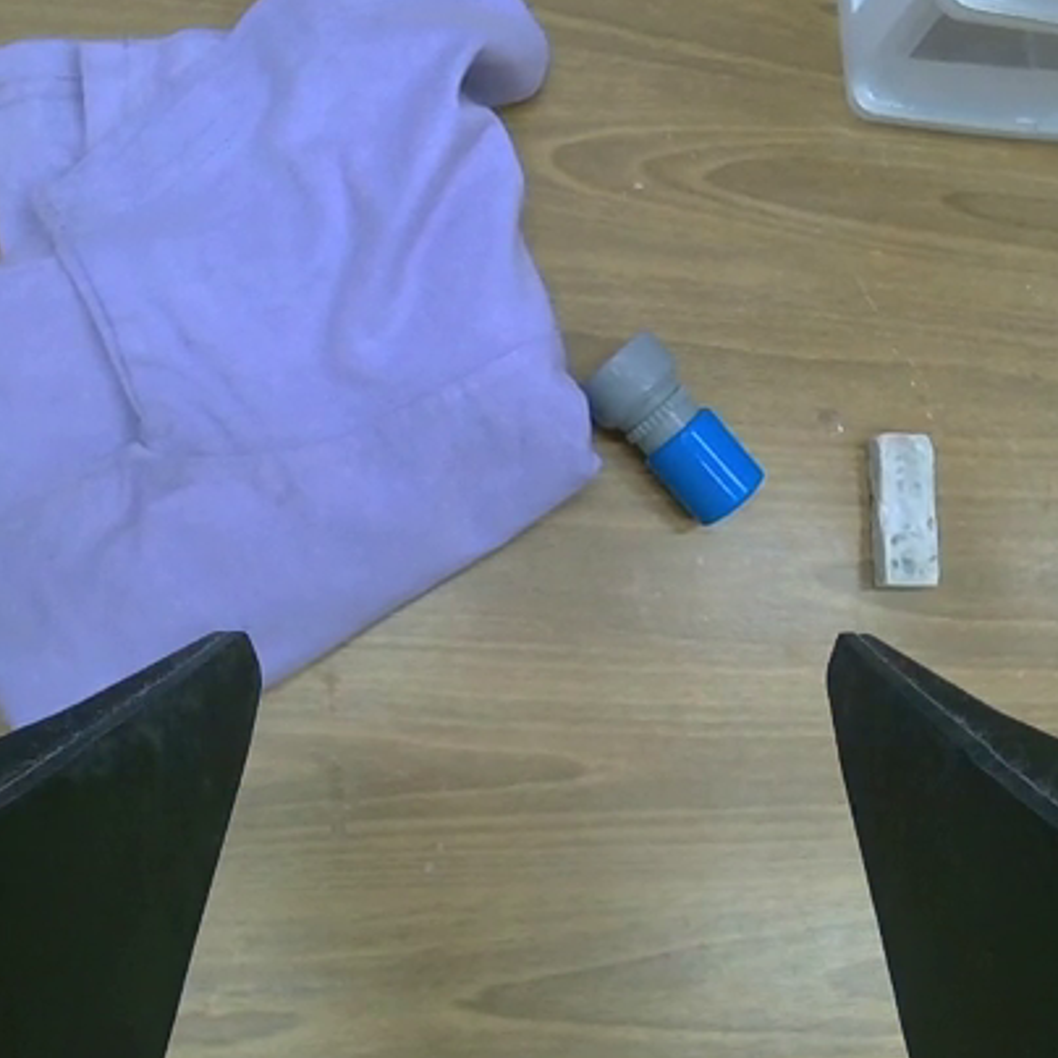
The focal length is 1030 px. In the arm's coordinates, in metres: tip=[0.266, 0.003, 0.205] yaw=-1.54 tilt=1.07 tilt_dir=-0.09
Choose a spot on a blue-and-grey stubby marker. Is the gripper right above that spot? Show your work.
Blue-and-grey stubby marker: at (637, 396)
Spot straight below the gripper: (446, 692)
Gap right in the picture ≈ 0.057 m
Gap up in the picture ≈ 0.092 m
Picture right, in the arm's axes = (cos(yaw), sin(yaw)) = (cos(-1.54), sin(-1.54)) = (0.031, -1.000)
Picture up, in the arm's axes = (-sin(yaw), cos(yaw)) = (1.000, 0.031)
Move = gap right * picture right + gap up * picture up = 0.057 * (0.031, -1.000) + 0.092 * (1.000, 0.031) = (0.094, -0.054) m
Target = tip + move = (0.266, 0.003) + (0.094, -0.054) = (0.360, -0.051) m
Distance to move = sqrt(0.094^2 + (-0.054)^2) = 0.108 m
Lined up (within 0.02 m)? 0.108 >= 0.02, so no
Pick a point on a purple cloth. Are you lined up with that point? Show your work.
Purple cloth: at (247, 386)
Spot straight below the gripper: (446, 692)
Gap right in the picture ≈ -0.062 m
Gap up in the picture ≈ 0.088 m
Picture right, in the arm's axes = (cos(yaw), sin(yaw)) = (cos(-1.54), sin(-1.54)) = (0.031, -1.000)
Picture up, in the arm's axes = (-sin(yaw), cos(yaw)) = (1.000, 0.031)
Move = gap right * picture right + gap up * picture up = -0.062 * (0.031, -1.000) + 0.088 * (1.000, 0.031) = (0.086, 0.065) m
Target = tip + move = (0.266, 0.003) + (0.086, 0.065) = (0.352, 0.068) m
Distance to move = sqrt(0.086^2 + 0.065^2) = 0.108 m
Lined up (within 0.02 m)? 0.108 >= 0.02, so no
